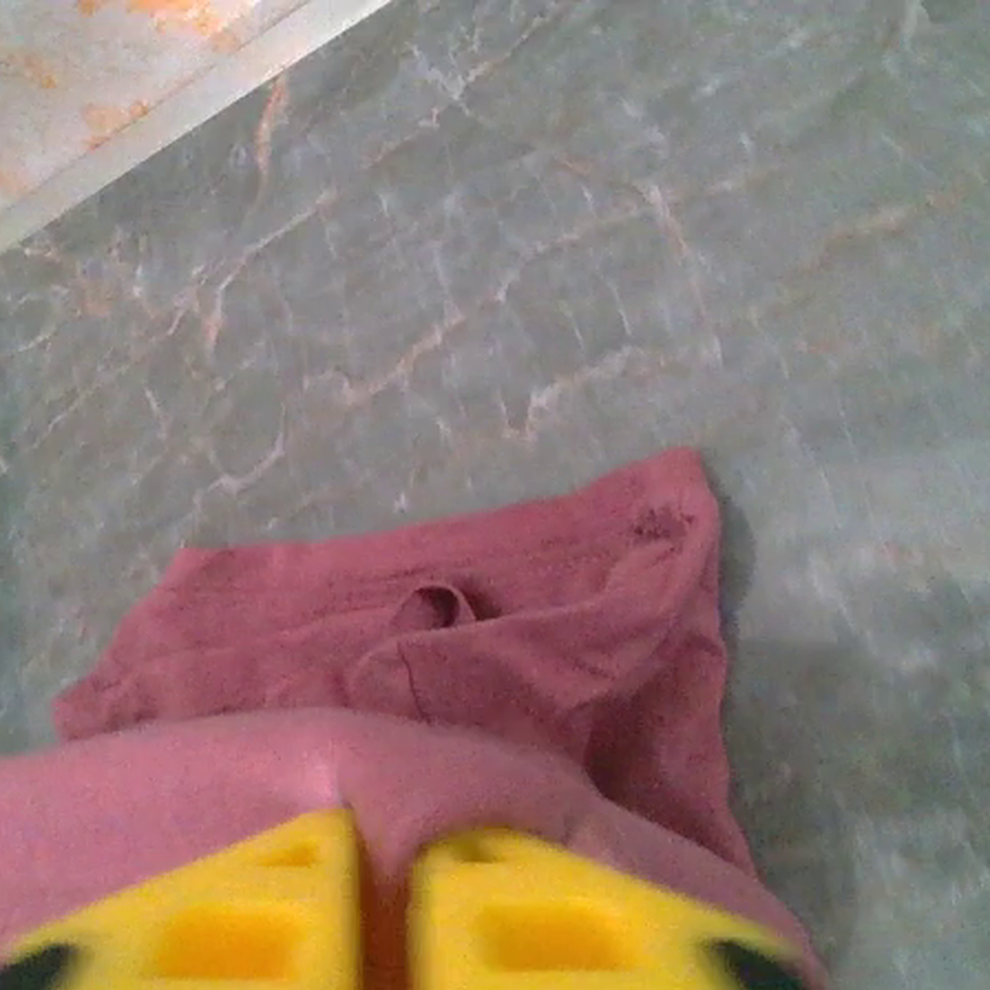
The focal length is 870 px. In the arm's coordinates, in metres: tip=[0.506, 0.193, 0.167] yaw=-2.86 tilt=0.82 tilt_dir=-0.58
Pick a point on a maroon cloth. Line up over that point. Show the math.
Maroon cloth: pixel (551, 624)
Spot straight below the gripper: (719, 736)
Error right in the picture: about -0.034 m
Error up in the picture: about 0.026 m
Picture right, in the arm's axes = (cos(yaw), sin(yaw)) = (cos(-2.86), sin(-2.86)) = (-0.961, -0.278)
Picture up, in the arm's axes = (-sin(yaw), cos(yaw)) = (0.278, -0.961)
Move = error right * picture right + error up * picture up = -0.034 * (-0.961, -0.278) + 0.026 * (0.278, -0.961) = (0.040, -0.016) m
Target = tip + move = (0.506, 0.193) + (0.040, -0.016) = (0.546, 0.177) m
Length of the move = sqrt(0.040^2 + (-0.016)^2) = 0.043 m
Lined up before moving (within 0.02 m)? 0.043 >= 0.02, so no
